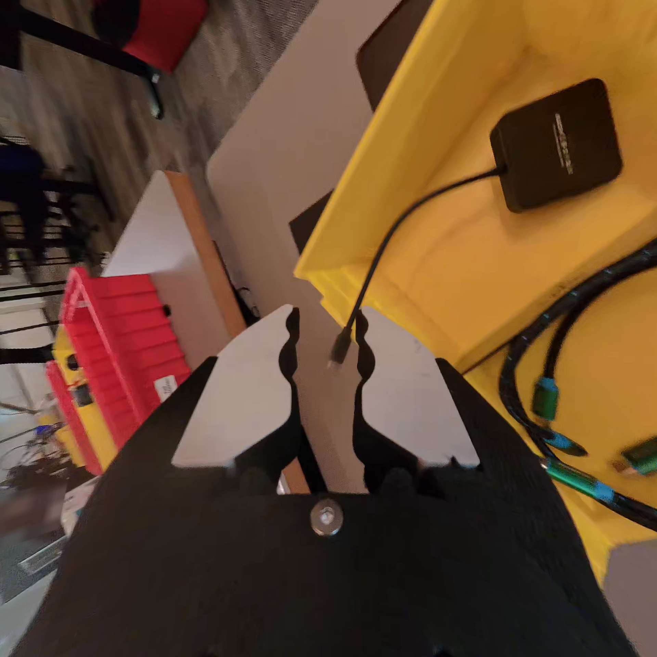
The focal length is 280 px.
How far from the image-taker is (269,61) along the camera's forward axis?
110.6cm

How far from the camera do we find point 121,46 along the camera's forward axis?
1182 mm

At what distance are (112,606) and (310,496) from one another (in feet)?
0.104

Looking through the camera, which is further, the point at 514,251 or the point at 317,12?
the point at 317,12

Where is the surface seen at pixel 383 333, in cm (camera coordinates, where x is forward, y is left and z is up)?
(10.6, -2.1, -0.2)

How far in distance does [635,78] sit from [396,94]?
12.6 cm

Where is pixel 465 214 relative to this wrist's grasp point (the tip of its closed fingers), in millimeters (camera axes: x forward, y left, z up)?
(86, -114, 86)

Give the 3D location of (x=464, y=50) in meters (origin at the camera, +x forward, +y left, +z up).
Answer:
(0.153, -0.076, 0.155)

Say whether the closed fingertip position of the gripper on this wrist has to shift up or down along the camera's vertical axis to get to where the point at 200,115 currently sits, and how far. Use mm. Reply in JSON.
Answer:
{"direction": "up", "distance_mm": 1096}

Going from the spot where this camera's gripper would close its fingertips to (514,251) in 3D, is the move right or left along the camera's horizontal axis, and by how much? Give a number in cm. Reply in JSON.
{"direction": "right", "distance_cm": 14.6}

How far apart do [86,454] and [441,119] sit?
1395 millimetres

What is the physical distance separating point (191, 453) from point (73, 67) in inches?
139.07

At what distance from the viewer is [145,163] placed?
6.204 ft

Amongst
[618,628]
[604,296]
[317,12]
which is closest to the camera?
[618,628]

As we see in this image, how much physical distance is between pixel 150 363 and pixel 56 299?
6.132 m

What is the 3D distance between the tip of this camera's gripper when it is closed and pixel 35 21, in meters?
2.217

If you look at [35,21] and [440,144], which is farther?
[35,21]

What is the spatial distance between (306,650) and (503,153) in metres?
0.235

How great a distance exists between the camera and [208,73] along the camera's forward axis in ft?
4.335

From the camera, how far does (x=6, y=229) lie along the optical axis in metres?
2.640

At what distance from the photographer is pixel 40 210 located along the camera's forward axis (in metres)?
2.446

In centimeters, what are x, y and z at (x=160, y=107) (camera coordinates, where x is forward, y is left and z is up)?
(161.0, 97.8, 128.8)

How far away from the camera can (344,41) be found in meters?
0.254

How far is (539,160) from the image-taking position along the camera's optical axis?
169mm

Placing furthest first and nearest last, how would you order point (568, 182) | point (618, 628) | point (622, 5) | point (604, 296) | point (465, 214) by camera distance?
point (465, 214) → point (604, 296) → point (568, 182) → point (622, 5) → point (618, 628)

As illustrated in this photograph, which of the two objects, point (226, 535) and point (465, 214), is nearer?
point (226, 535)

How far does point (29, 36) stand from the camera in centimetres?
249.7
